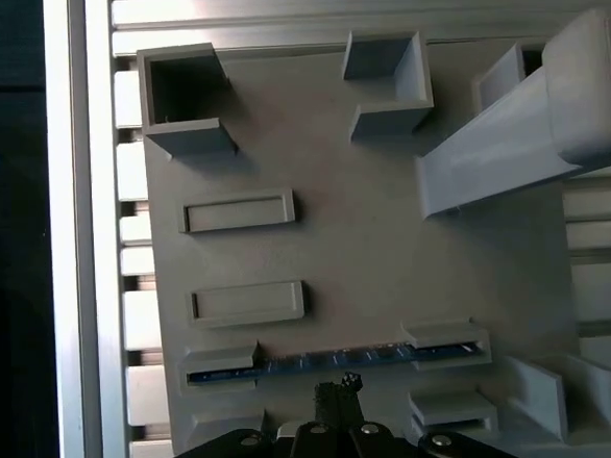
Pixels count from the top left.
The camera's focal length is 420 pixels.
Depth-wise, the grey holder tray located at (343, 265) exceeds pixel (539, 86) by eleven centimetres.
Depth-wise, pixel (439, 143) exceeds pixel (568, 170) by twelve centimetres.
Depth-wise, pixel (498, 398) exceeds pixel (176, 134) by three centimetres.
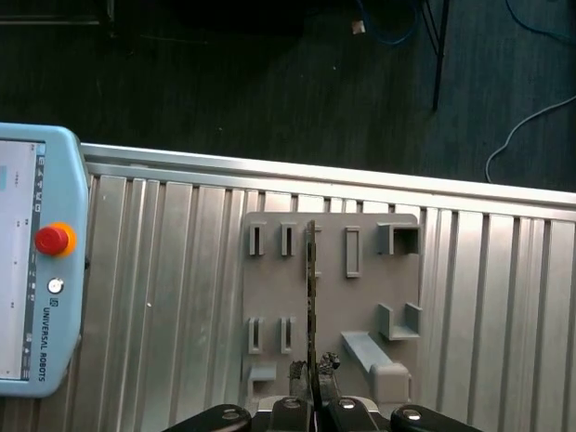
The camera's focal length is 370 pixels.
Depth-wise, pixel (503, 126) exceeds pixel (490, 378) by eighty-six centimetres.
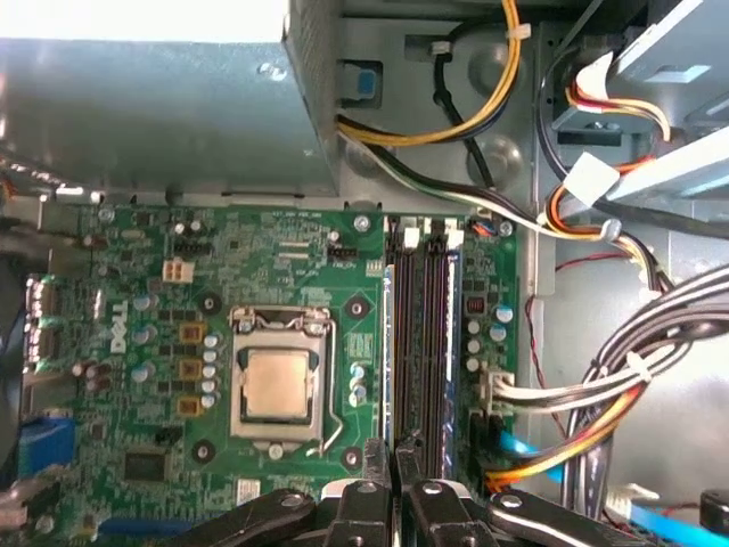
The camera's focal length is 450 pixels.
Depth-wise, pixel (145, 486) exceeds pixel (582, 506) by five centimetres.
